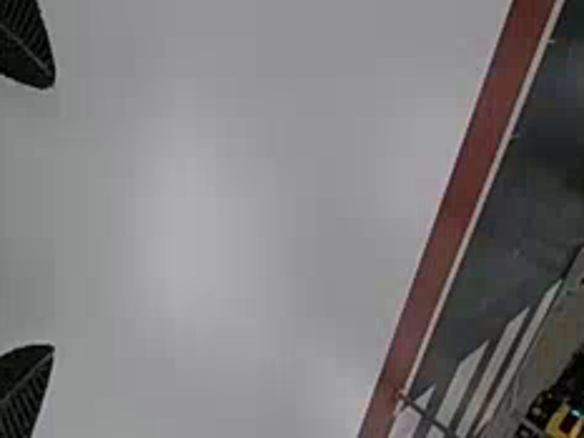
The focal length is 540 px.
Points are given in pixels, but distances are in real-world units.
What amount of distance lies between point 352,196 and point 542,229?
4.576 meters

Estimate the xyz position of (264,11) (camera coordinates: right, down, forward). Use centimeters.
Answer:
(-1.5, -11.2, 29.1)

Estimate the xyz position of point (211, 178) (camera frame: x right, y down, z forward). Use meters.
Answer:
(-0.048, -0.024, 0.319)

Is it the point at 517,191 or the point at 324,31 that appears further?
the point at 517,191

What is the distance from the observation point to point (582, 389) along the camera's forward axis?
10.243 metres

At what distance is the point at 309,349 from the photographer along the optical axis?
0.513 metres

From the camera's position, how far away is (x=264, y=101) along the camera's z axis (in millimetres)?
322

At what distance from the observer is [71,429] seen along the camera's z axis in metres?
0.330

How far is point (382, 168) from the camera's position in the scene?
17.98 inches

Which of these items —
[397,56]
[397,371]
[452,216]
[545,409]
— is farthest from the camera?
[545,409]

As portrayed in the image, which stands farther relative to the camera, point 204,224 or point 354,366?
point 354,366

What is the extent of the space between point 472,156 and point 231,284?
261.2cm

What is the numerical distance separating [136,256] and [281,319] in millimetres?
181

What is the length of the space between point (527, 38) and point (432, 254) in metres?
1.180

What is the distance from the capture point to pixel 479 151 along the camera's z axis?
2.831 meters

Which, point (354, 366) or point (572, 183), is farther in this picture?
point (572, 183)

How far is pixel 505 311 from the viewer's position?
16.080 ft

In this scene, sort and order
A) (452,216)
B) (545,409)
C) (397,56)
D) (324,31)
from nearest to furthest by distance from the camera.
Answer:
(324,31) < (397,56) < (452,216) < (545,409)

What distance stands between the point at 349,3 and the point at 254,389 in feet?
1.060

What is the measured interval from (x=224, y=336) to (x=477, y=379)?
5519mm

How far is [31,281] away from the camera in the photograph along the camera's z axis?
10.26 inches

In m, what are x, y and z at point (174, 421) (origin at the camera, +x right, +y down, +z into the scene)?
(-0.090, 0.155, 0.409)

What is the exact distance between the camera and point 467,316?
4094mm
